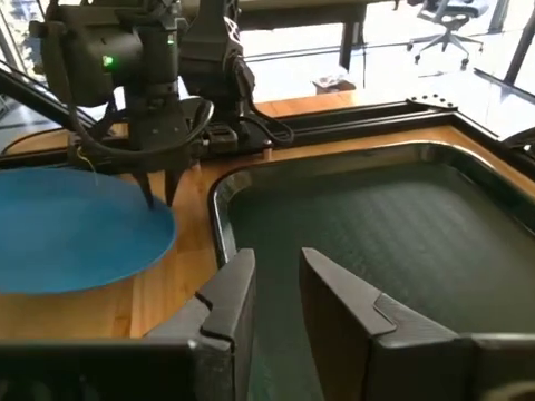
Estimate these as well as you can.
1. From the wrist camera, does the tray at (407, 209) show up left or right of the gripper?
Right
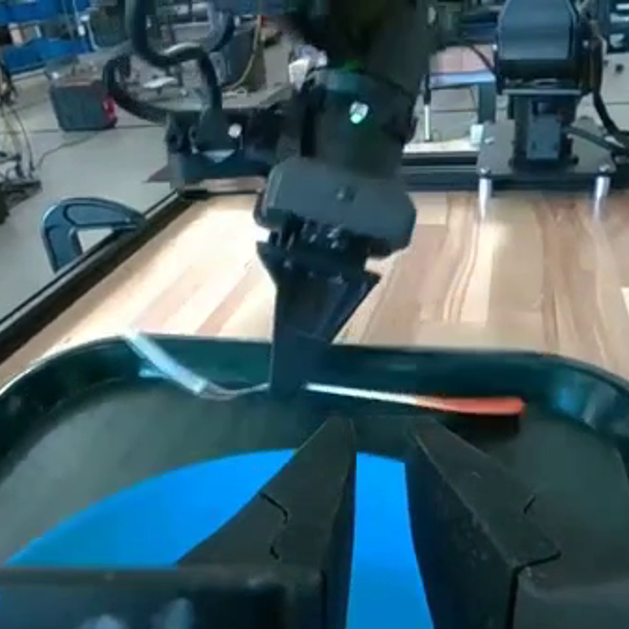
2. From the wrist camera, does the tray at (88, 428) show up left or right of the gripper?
Left
